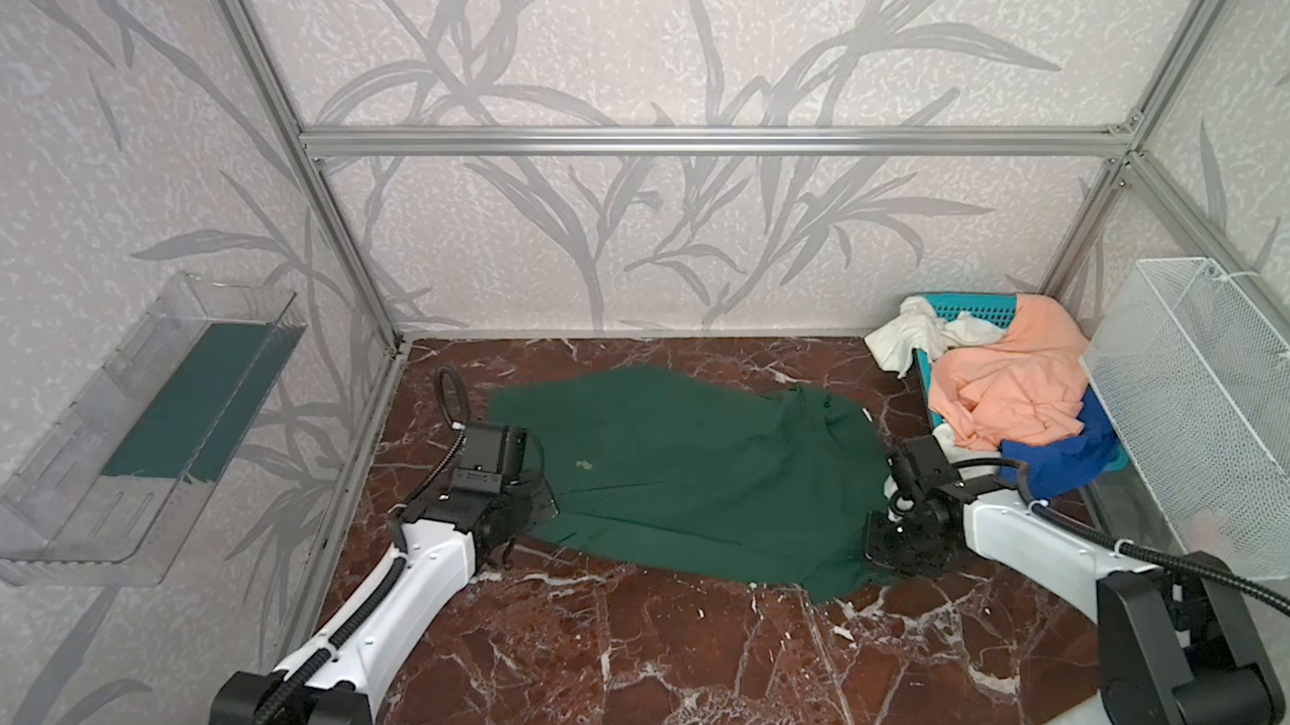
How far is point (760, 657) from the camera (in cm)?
86.8
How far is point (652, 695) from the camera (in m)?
0.839
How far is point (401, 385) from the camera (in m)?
1.170
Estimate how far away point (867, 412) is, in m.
1.091
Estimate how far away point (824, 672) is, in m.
0.856
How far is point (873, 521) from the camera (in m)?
0.848
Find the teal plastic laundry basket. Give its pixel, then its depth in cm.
(998, 311), 117.3 cm
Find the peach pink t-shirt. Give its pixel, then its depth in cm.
(1024, 386), 103.5 cm
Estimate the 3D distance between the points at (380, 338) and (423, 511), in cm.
74.7
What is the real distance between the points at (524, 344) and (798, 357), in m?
0.505
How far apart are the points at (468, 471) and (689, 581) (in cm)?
39.4
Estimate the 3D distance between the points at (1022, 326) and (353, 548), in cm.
113.4
